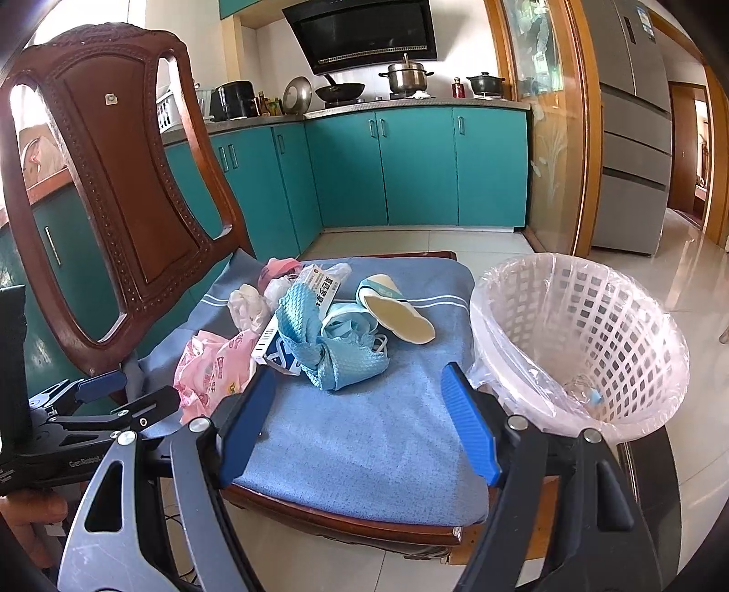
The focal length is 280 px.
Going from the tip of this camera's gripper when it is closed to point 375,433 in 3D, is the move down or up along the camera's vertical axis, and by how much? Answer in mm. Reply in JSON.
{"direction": "down", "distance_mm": 80}

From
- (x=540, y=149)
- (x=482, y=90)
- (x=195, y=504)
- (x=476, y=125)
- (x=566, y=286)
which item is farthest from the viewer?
(x=482, y=90)

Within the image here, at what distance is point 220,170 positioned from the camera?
45.6cm

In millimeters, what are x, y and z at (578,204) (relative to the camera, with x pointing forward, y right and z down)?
(773, 814, -342)

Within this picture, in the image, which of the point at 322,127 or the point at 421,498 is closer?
the point at 421,498

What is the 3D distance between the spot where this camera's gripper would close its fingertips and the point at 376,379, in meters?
0.15

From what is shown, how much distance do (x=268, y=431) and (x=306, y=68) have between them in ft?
7.19

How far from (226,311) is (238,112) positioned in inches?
50.92

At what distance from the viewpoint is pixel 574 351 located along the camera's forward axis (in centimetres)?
33.4

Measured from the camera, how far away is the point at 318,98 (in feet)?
4.89

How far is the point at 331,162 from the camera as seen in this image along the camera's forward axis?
149.4 cm

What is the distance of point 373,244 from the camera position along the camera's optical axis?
1556 millimetres

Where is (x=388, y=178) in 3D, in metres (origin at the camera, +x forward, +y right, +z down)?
(1.490, 0.156, -0.666)

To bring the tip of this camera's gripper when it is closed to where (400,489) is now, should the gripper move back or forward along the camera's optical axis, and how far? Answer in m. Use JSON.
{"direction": "forward", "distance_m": 0.039}

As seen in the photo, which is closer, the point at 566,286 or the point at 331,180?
the point at 566,286

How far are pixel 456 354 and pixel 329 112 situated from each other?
1524 mm

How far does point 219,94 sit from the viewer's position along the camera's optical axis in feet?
3.49

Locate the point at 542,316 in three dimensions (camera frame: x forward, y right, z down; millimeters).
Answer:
(338, 259, 29)

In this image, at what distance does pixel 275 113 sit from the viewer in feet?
5.05

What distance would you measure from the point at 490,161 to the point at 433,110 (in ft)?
1.34

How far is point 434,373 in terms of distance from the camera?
257 millimetres

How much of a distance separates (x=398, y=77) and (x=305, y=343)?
172.7 centimetres

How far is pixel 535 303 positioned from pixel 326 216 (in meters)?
1.53

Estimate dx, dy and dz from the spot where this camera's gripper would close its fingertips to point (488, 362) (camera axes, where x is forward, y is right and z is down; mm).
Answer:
(76, 101, 17)

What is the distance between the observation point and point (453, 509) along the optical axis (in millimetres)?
147

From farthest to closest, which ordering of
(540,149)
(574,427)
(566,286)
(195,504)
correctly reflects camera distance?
(540,149)
(566,286)
(574,427)
(195,504)
